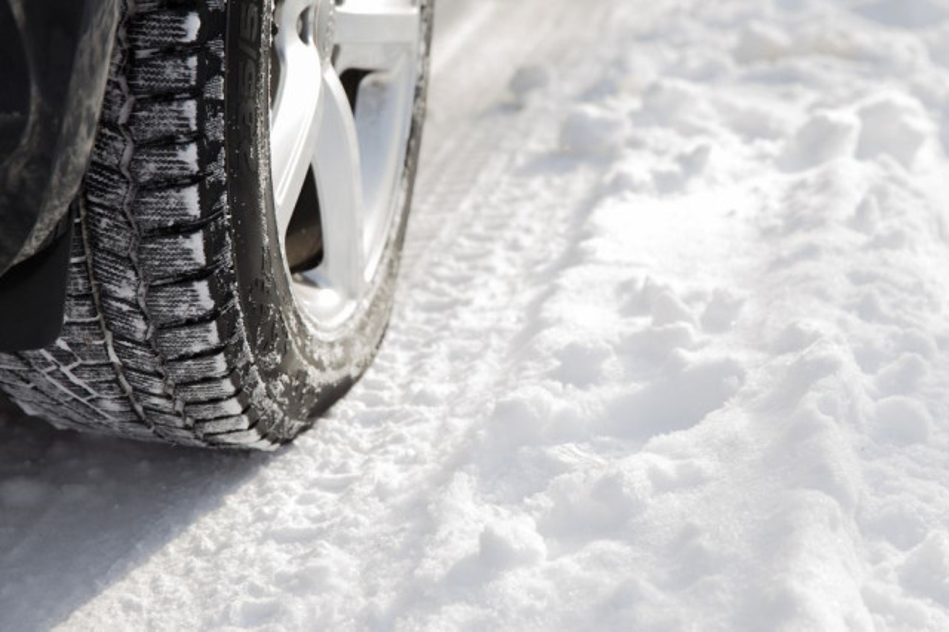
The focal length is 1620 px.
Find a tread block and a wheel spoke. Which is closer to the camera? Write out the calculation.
Tread block: pixel (186, 300), depth: about 92.9 cm
Wheel spoke: pixel (340, 190), depth: about 117.1 cm
Depths: 92.9 < 117.1
Closer: tread block
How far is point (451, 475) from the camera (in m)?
1.078
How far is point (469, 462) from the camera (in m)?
1.087
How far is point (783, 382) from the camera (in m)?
1.111
